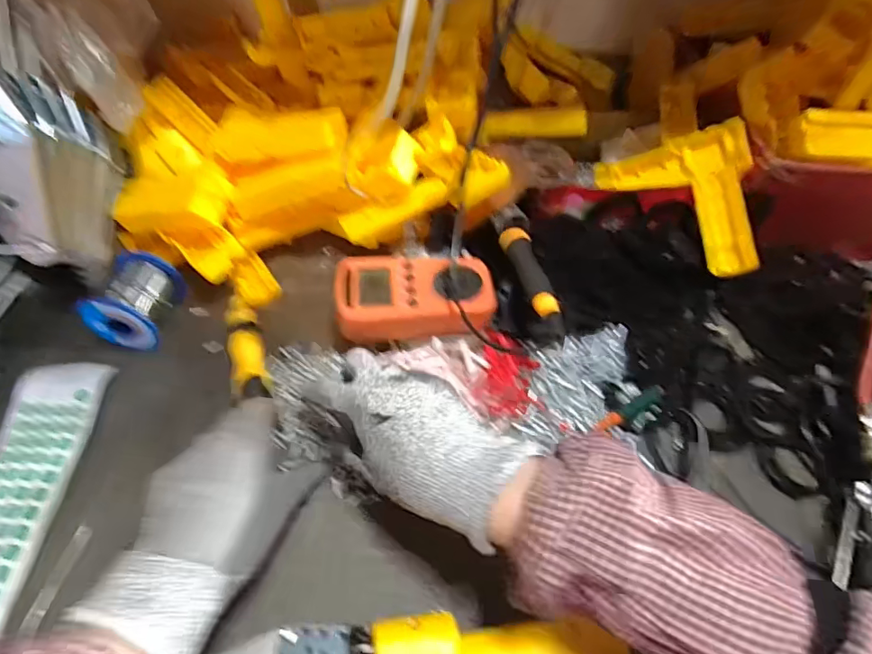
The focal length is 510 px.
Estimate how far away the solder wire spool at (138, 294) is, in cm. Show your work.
Edge pixels: (156, 255), (108, 343)
True size ≈ 8.8 cm
Apparent size = √((156 − 108)² + (343 − 255)²) = 100 px
Depth = focal length × true size / apparent size = 510 × 8.8 / 100 = 44.9 cm
